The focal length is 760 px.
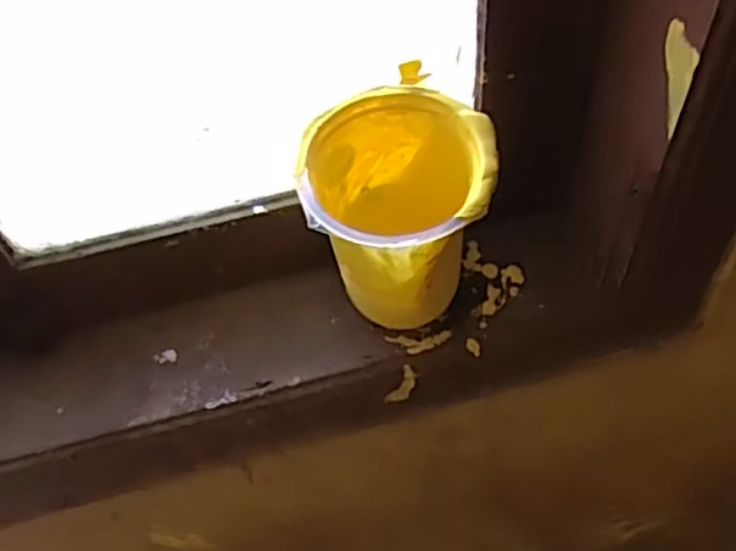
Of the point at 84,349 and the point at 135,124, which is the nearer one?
the point at 135,124

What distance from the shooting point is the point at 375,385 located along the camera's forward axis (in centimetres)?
44.2

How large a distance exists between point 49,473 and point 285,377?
147mm

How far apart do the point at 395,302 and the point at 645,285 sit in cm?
14.1

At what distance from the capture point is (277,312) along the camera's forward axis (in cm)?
47.0

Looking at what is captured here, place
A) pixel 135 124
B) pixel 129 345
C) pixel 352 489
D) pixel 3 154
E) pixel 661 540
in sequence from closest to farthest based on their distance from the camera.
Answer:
pixel 3 154 → pixel 135 124 → pixel 129 345 → pixel 352 489 → pixel 661 540

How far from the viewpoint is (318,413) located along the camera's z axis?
0.451 meters

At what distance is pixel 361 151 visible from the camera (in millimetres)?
398

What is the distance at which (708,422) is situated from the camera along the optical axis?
1.414 metres

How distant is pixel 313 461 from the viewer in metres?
0.503

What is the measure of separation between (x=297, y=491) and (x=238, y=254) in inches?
7.05

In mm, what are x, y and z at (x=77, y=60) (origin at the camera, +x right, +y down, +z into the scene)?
(-153, -113, 397)

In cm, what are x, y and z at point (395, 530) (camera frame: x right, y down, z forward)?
(2.5, 23.6, 69.8)

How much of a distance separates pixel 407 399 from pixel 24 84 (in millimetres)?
270

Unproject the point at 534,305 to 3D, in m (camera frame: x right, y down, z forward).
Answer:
(0.098, 0.018, 0.443)

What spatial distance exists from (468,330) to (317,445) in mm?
126

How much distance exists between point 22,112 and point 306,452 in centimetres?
26.1

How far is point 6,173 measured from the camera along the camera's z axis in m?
0.387

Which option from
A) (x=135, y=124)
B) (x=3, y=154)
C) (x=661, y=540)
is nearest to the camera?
(x=3, y=154)

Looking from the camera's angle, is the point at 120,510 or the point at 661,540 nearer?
the point at 120,510

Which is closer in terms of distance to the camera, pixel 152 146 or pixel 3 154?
pixel 3 154

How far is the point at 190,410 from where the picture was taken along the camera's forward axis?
42.4cm

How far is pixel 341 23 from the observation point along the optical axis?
473 mm
